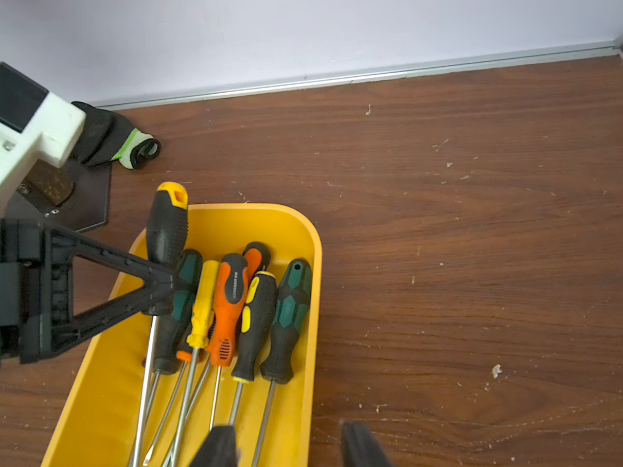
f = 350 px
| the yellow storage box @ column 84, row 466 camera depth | 24.2 cm |
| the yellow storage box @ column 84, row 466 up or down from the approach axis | down |
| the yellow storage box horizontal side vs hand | left |
